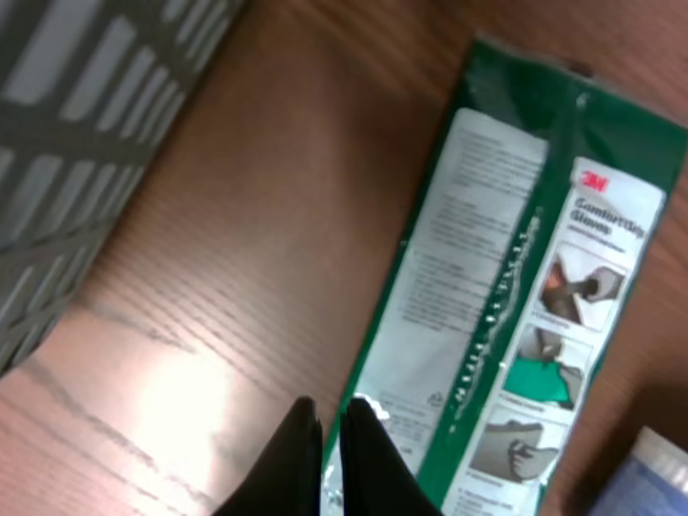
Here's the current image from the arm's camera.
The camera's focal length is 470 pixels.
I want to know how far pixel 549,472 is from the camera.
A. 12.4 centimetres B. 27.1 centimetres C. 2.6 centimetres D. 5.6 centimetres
B.
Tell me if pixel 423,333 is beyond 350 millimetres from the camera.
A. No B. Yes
A.
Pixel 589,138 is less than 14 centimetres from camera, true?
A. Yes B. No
B.
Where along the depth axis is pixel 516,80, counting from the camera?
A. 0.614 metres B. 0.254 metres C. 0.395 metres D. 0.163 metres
B.
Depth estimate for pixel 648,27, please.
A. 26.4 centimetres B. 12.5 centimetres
A.
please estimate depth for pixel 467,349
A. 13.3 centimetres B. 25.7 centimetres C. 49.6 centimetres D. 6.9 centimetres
B.
